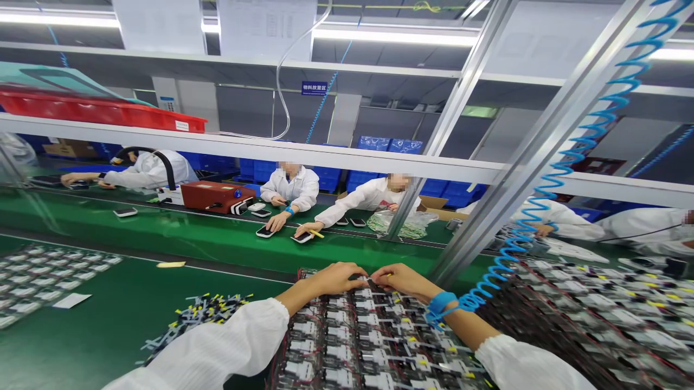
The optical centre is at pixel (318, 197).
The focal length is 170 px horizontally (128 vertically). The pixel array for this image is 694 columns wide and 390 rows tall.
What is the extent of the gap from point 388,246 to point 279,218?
57.0cm

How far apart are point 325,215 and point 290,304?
1.722 feet

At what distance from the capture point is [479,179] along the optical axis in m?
0.335

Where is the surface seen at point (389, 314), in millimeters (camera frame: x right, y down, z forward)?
(144, 313, 345)

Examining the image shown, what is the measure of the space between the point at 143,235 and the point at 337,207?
1052 millimetres

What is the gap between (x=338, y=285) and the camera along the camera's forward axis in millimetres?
342

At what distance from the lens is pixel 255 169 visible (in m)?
3.851

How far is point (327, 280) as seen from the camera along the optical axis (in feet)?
1.103

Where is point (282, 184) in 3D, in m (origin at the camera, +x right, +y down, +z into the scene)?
(-0.249, -0.121, 1.185)

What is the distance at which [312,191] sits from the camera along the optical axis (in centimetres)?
104.3

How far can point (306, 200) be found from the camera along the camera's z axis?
0.983 meters

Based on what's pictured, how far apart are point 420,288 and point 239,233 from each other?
28.18 inches

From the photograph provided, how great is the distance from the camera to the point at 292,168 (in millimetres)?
1032

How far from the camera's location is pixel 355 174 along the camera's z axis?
146.87 inches

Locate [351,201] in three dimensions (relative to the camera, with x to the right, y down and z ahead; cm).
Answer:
(17.6, 3.0, 91.3)

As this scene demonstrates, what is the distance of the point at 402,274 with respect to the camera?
0.334 metres
